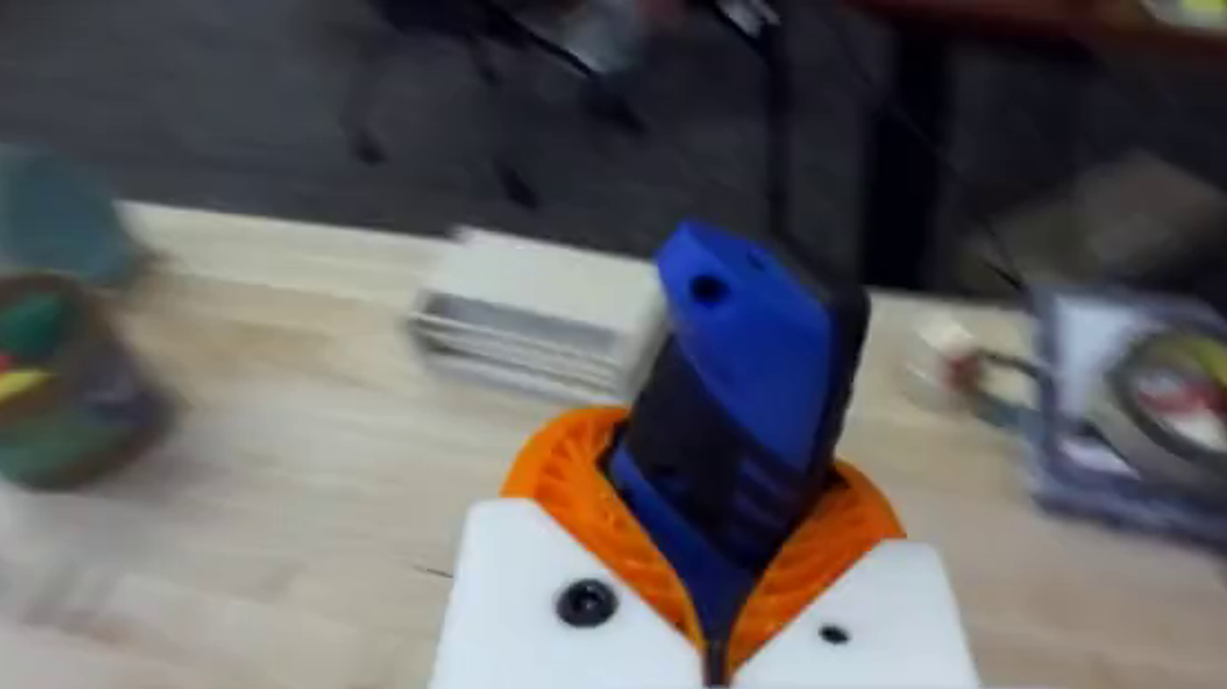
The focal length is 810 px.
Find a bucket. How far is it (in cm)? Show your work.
Position in the image: (83, 421)
Edges: (76, 281), (76, 485)
Span in pixels = 485 - 281 = 204 px
Actual span: about 14.4 cm
Depth = focal length * actual span / span in pixels = 810 * 14.4 / 204 = 57.2 cm
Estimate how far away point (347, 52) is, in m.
2.865
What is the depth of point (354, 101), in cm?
264.3
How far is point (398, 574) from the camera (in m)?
0.523
